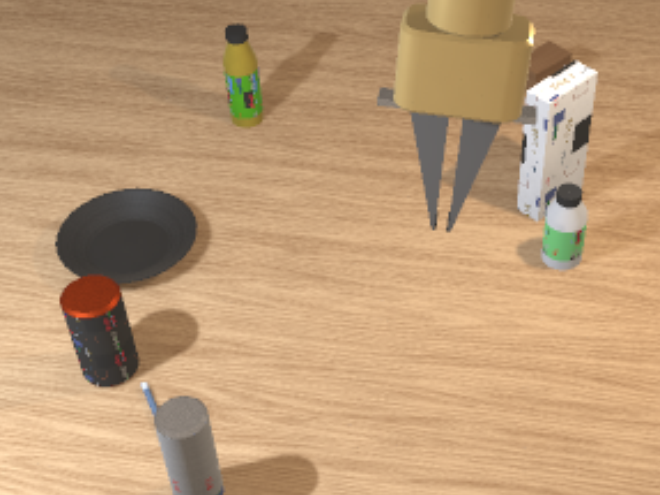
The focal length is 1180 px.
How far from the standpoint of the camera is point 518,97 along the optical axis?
869mm

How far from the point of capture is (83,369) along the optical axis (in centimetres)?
133.8

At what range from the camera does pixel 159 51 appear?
6.032ft

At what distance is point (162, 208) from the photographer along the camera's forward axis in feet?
5.09

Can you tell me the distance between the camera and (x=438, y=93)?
2.857ft

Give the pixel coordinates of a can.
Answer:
(100,330)

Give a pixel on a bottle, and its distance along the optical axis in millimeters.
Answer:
(564, 229), 1402 millimeters
